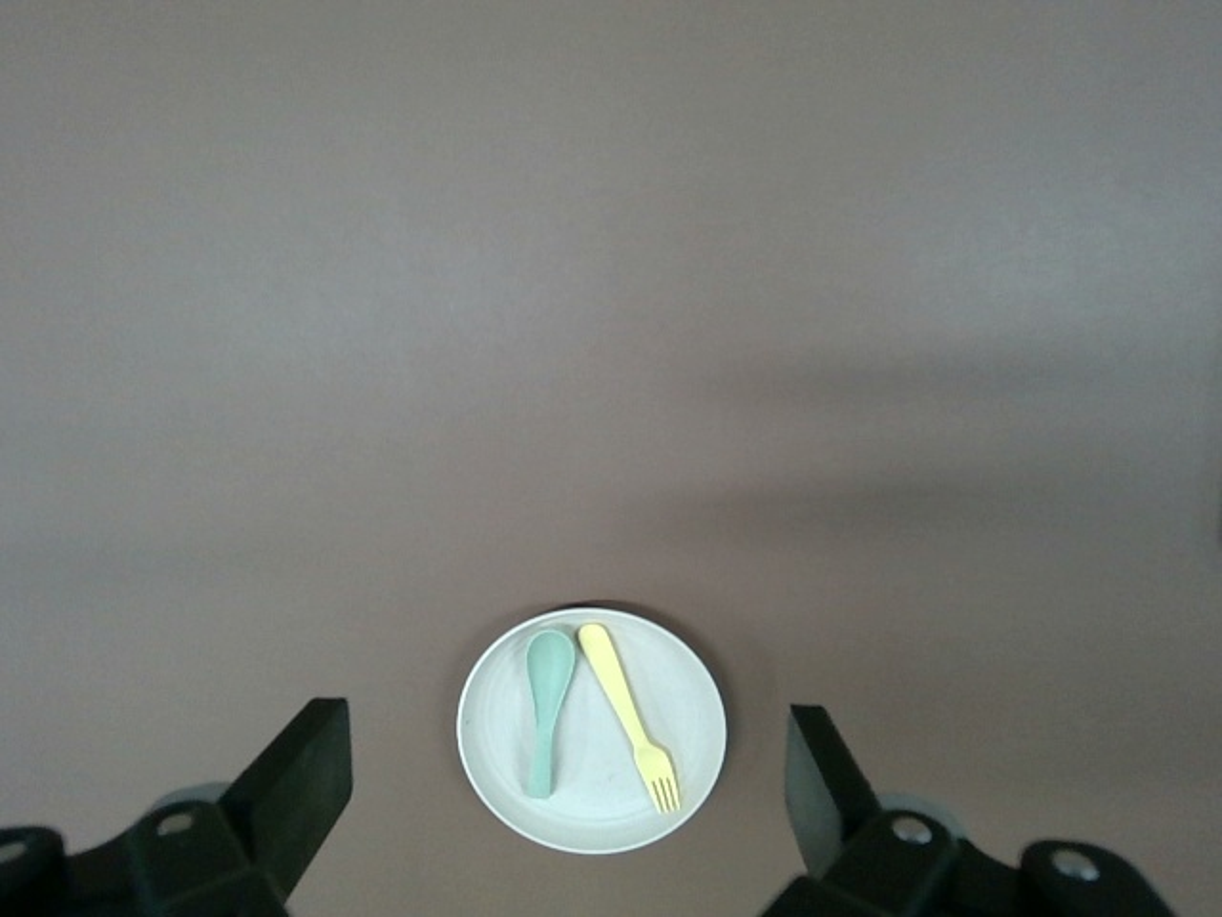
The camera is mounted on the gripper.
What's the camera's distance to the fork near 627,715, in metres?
Approximately 0.558 metres.
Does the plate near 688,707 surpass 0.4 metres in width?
No.
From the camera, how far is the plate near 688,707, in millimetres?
Looks like 562 millimetres.
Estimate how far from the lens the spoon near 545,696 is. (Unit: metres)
I'd say 0.553 metres.
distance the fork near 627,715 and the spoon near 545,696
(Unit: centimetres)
Close to 6.4 centimetres.
